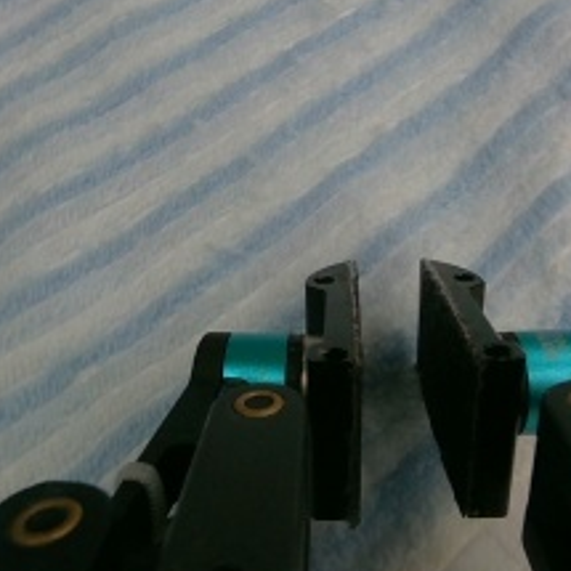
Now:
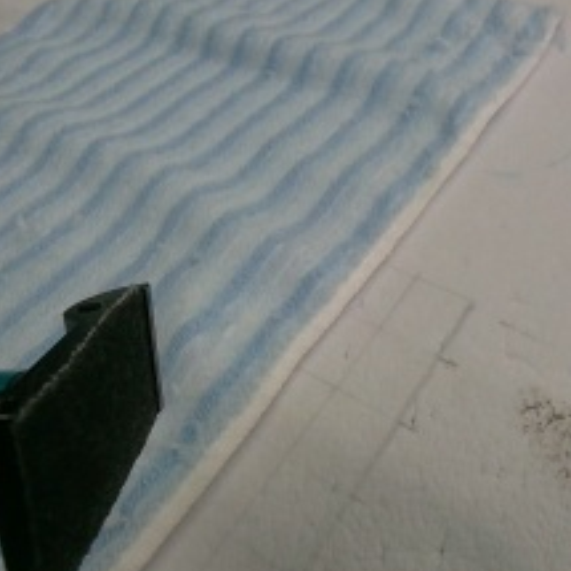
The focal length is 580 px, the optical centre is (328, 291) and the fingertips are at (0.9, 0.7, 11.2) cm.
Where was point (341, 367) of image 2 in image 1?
out of view
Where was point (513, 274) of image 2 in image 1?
out of view
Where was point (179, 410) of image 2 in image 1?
[556, 292]
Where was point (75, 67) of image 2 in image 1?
out of view
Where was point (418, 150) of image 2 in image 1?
out of view
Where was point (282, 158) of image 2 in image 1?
out of view
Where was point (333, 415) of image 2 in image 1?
out of view
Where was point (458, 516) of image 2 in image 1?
out of view
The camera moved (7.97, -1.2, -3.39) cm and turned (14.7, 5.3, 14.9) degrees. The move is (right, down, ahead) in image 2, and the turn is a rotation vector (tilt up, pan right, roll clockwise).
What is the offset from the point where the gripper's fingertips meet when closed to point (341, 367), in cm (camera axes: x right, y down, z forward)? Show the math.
In image 1: out of view, so can't triangulate
Estimated depth ≈ 16.6 cm
Right of the camera = (x - centre x) * depth / focal length = (341 - 328) * 16.6 / 580 = 0.4 cm
Down from the camera = (y - centre y) * depth / focal length = (367 - 291) * 16.6 / 580 = 2.2 cm
Offset = (right, down, depth) - fingertips = (0.4, 2.2, 16.6) - (0.9, 0.7, 11.2) = (-0.5, 1.5, 5.4) cm
Is that point where the fingertips would close? no
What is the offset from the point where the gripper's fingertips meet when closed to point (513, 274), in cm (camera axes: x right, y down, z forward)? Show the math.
In image 1: out of view, so can't triangulate
Estimated depth ≈ 18.6 cm
Right of the camera = (x - centre x) * depth / focal length = (513 - 328) * 18.6 / 580 = 5.9 cm
Down from the camera = (y - centre y) * depth / focal length = (274 - 291) * 18.6 / 580 = -0.5 cm
Offset = (right, down, depth) - fingertips = (5.9, -0.5, 18.6) - (0.9, 0.7, 11.2) = (5.0, -1.2, 7.4) cm
Is that point where the fingertips would close? no
